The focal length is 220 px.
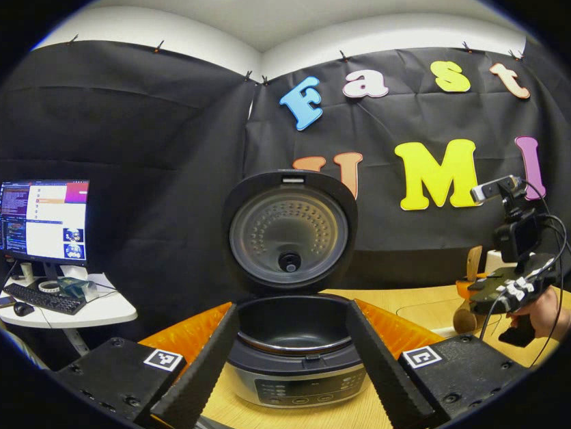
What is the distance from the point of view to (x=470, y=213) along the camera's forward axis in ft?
1.760

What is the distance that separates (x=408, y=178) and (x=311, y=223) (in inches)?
21.43

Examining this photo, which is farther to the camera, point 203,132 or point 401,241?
point 203,132

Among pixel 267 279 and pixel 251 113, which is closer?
pixel 267 279

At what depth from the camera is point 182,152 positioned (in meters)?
0.837

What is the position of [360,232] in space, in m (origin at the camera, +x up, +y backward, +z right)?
(-0.075, -0.760, 0.277)

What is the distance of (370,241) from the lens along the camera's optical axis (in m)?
0.737

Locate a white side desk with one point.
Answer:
(95, 311)

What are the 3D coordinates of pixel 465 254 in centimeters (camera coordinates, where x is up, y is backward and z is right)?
(-15.8, -55.1, 62.2)

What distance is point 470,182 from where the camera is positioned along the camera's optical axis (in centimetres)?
53.1

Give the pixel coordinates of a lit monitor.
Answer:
[42,219]

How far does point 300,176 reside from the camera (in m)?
0.286

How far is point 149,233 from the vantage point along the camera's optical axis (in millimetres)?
764

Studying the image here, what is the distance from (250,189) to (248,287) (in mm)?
195

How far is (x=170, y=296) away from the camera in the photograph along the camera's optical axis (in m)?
0.786

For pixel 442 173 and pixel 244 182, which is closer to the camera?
pixel 244 182

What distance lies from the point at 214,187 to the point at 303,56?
1.350m

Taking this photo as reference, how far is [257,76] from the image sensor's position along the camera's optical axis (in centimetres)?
111.1

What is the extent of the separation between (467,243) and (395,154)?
0.453 metres
